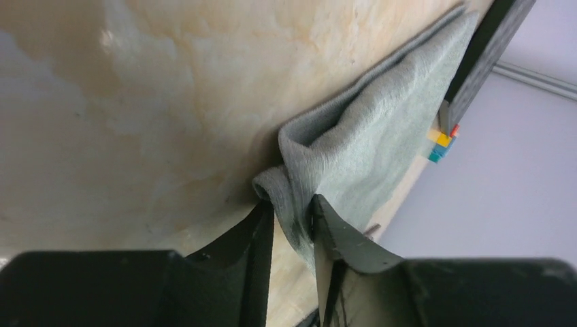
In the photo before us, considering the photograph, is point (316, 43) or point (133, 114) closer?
point (133, 114)

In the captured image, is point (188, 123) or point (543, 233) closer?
point (188, 123)

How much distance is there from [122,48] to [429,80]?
0.745 ft

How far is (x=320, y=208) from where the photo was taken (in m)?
0.12

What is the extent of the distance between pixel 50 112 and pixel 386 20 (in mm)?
150

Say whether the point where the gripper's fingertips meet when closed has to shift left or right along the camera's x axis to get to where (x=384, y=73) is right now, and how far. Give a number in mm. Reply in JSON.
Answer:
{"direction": "right", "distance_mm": 56}

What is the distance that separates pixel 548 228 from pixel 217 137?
37.71 inches

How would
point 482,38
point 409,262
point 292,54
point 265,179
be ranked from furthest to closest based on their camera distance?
point 482,38 → point 265,179 → point 292,54 → point 409,262

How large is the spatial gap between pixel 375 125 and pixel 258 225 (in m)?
0.11

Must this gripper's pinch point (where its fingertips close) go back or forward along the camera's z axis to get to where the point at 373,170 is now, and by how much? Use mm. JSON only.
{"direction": "forward", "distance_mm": 88}

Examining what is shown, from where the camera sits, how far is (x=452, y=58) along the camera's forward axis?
25.8 centimetres

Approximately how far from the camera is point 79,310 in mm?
29

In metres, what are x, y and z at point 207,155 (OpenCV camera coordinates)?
(-0.029, -0.003, 0.099)

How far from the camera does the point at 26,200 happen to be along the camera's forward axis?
62 millimetres

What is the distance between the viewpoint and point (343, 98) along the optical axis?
0.15 meters

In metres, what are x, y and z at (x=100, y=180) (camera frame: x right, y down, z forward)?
(-0.048, 0.004, 0.072)

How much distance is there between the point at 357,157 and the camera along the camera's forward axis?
7.30 inches

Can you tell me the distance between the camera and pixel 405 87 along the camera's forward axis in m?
0.18

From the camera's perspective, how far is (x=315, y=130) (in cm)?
14.7

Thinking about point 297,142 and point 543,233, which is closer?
point 297,142

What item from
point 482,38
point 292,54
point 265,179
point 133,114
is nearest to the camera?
point 133,114

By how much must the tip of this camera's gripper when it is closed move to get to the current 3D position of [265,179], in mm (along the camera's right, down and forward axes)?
(-12, -12, -23)

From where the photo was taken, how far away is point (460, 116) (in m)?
0.58

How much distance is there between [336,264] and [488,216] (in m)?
0.91

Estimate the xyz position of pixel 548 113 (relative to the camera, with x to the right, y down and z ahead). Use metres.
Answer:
(0.689, -0.135, 0.783)

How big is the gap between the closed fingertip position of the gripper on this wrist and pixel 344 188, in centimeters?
6.3

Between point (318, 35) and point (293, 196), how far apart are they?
69mm
